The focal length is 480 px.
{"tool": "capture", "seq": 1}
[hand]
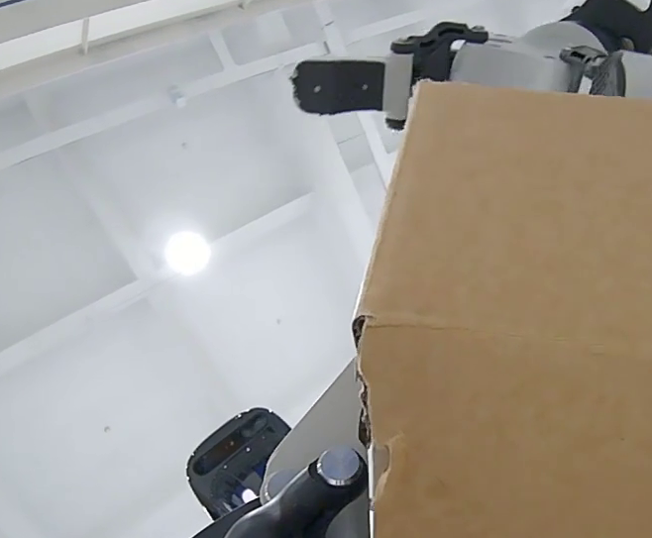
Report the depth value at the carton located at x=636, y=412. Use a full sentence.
The distance between the lens and the carton located at x=636, y=412 is 0.05 m.
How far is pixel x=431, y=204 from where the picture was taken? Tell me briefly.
Pixel x=431, y=204 sits 0.08 m from the camera.
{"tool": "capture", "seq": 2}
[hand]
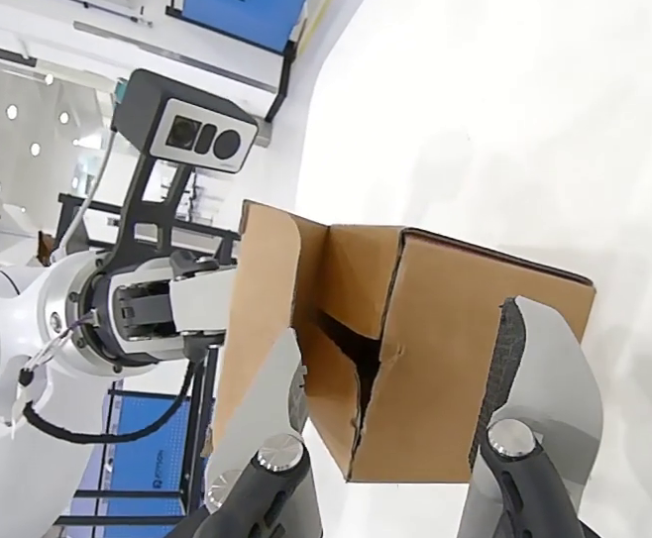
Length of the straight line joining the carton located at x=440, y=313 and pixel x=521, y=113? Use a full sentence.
In the real scene, the carton located at x=440, y=313 and pixel x=521, y=113 are separated by 0.14 m, point to point.
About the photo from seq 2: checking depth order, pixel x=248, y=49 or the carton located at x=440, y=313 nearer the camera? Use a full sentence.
Of the carton located at x=440, y=313 and pixel x=248, y=49, the one nearer the lens is the carton located at x=440, y=313.
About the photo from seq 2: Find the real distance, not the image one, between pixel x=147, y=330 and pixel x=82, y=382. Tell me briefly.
Going straight from pixel x=147, y=330 to pixel x=82, y=382 covers 0.11 m.
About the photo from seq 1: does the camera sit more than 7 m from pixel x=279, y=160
Nope.
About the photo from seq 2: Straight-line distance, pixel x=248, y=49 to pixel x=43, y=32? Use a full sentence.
In the real scene, pixel x=248, y=49 and pixel x=43, y=32 are separated by 1.36 m, point to point.
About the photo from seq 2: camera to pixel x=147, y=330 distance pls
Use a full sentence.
The estimated depth of pixel x=147, y=330 from the camera is 0.24 m.
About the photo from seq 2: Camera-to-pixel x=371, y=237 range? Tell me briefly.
Along the camera's viewing axis, pixel x=371, y=237 is 0.16 m out.
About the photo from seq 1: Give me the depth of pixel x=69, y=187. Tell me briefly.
The scene depth at pixel x=69, y=187 is 3.10 m.
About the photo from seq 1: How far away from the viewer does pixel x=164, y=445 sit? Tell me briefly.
Pixel x=164, y=445 sits 3.22 m from the camera.
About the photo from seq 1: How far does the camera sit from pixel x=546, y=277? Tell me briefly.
The distance from the camera to pixel x=546, y=277 is 0.06 m.
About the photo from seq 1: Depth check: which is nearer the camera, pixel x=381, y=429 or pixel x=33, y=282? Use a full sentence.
When pixel x=381, y=429 and pixel x=33, y=282 are compared by distance to the camera, the closer is pixel x=381, y=429.
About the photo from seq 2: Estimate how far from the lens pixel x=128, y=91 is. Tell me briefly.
Pixel x=128, y=91 sits 0.26 m from the camera.
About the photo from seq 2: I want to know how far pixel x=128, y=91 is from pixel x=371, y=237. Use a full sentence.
Taking depth into account, pixel x=128, y=91 and pixel x=371, y=237 are 0.16 m apart.
